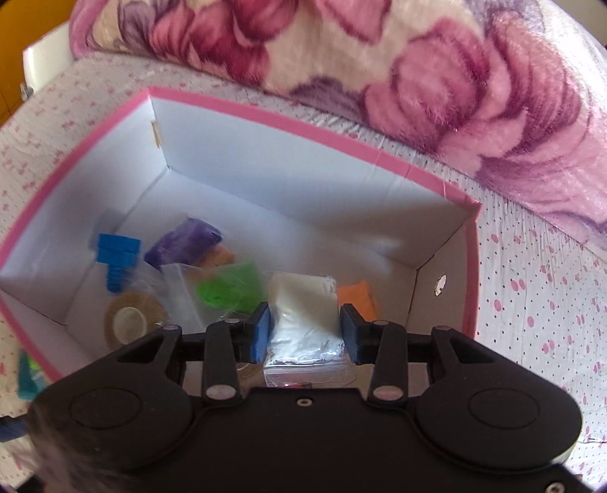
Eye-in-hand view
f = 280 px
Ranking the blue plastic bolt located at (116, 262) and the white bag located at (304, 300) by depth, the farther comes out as the blue plastic bolt.
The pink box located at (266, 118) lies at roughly 7.1 inches from the camera.
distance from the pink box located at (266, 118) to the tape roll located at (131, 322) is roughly 6.9 inches
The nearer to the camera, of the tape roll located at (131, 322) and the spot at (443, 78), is the tape roll located at (131, 322).
